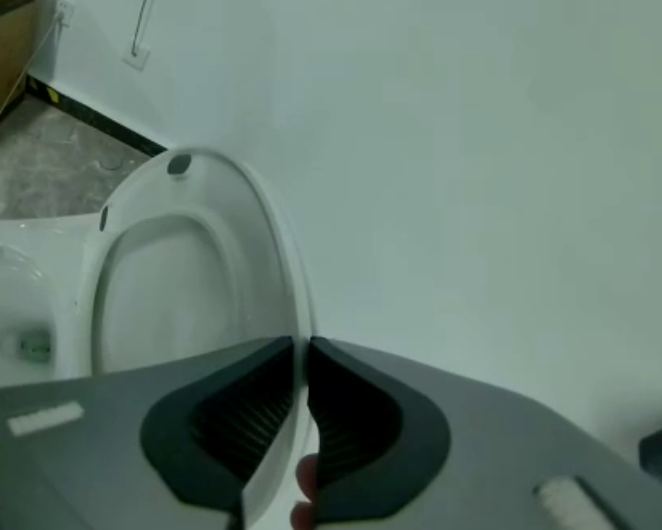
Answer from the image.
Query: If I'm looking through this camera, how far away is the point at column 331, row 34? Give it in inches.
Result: The depth is 21.8 inches.
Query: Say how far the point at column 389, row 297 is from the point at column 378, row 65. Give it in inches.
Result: About 23.7 inches apart.
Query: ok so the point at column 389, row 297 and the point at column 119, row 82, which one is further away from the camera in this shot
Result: The farther one is the point at column 119, row 82.
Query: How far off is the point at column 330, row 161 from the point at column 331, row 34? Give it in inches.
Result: Straight line: 18.2 inches.
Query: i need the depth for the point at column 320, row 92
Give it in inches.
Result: Looks like 26.7 inches.
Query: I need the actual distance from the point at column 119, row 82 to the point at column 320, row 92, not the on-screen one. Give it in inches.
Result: ~29.4 inches
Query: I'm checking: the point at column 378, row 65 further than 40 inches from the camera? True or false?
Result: False.
